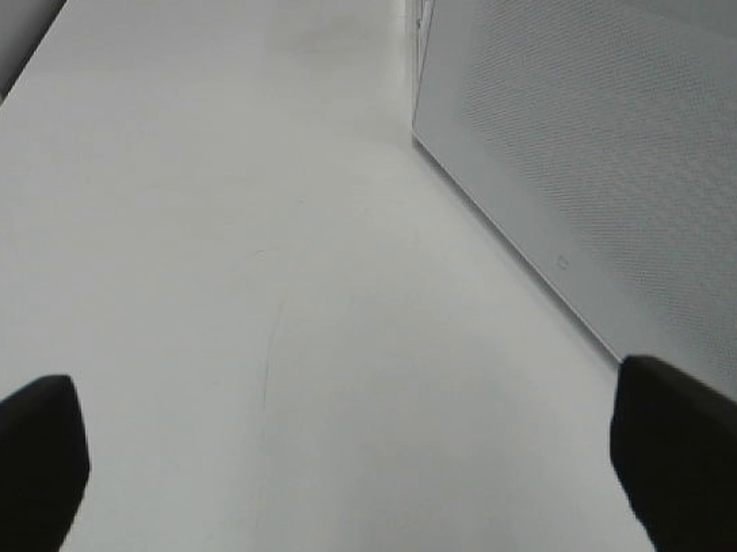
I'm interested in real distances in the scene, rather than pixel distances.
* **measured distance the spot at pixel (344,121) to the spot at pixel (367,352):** 23.6 centimeters
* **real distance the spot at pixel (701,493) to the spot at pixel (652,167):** 27.2 centimeters
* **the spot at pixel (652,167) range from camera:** 33.9 centimeters
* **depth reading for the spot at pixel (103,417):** 38.6 centimeters
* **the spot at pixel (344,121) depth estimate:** 57.5 centimeters
